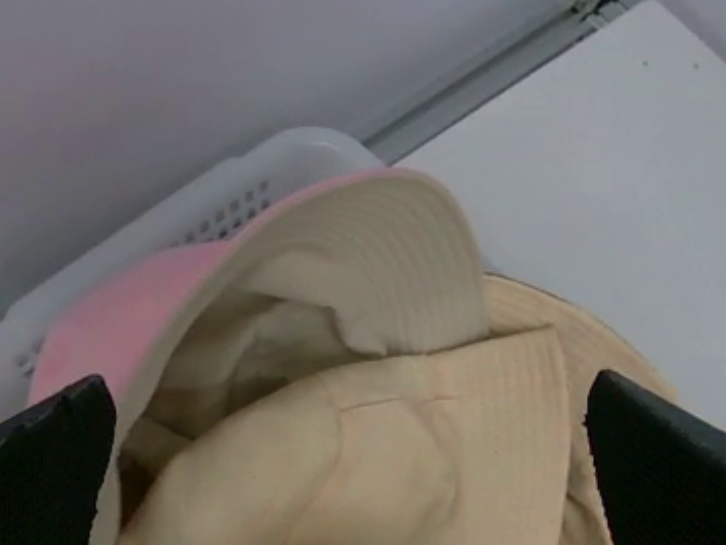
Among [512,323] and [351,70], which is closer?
[512,323]

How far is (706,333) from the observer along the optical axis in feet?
1.879

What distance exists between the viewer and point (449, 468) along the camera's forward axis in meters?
0.396

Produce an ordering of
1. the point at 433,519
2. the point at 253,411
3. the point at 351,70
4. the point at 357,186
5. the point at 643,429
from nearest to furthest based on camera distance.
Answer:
the point at 643,429, the point at 357,186, the point at 253,411, the point at 433,519, the point at 351,70

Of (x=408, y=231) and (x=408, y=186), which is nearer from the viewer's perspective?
(x=408, y=186)

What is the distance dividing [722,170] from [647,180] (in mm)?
74

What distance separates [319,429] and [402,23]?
12.34 inches

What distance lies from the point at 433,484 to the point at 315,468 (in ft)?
0.213

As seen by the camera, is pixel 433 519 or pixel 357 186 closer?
pixel 357 186

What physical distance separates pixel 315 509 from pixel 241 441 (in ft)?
0.187

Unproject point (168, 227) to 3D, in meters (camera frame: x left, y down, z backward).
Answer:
(0.098, -0.022, -0.399)

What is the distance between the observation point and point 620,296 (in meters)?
0.570

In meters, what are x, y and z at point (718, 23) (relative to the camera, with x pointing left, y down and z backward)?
(-0.309, -0.216, -0.696)

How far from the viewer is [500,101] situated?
2.074ft

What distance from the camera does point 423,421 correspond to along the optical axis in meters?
0.391

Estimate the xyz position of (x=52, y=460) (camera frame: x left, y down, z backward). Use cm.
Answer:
(4.7, 2.8, -11.9)

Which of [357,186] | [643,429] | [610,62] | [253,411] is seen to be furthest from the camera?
[610,62]

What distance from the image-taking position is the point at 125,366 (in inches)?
9.34

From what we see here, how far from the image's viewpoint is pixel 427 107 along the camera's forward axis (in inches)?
25.14

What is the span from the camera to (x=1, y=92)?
334mm

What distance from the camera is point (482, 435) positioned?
0.407 meters

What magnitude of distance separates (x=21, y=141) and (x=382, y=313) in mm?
187

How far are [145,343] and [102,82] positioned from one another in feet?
0.610
